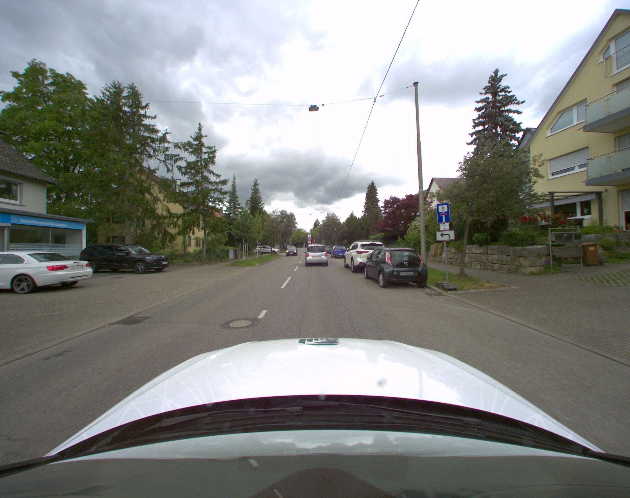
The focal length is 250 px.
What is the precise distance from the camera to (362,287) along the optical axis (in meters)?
9.24

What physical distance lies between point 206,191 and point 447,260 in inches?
725

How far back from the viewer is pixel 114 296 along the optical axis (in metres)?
8.32

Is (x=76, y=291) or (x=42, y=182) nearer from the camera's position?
(x=76, y=291)

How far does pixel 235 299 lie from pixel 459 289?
23.7 feet

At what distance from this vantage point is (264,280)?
11756 mm

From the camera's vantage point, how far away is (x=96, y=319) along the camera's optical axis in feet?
19.0

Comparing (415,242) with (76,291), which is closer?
(76,291)

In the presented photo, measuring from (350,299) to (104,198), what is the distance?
19167 mm

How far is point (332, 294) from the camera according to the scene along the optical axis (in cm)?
779

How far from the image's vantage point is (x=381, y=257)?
921 cm

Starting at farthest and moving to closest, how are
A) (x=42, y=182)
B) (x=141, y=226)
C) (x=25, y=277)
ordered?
(x=141, y=226), (x=42, y=182), (x=25, y=277)

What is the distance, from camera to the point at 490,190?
951 cm

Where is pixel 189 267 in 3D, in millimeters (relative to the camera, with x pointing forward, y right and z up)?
(18802, -9440, -1352)

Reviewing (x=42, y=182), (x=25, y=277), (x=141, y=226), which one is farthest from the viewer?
(x=141, y=226)

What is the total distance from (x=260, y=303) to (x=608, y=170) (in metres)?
17.0

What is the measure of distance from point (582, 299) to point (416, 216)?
22.6m

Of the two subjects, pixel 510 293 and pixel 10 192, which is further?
pixel 10 192

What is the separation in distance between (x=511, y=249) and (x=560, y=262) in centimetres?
204

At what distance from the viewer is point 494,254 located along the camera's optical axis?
1202 cm

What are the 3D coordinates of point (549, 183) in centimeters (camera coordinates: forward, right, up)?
(1596, 1519, 416)

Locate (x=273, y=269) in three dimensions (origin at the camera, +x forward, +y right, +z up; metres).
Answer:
(17.37, -2.91, -1.38)

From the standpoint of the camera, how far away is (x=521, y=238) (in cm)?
1084
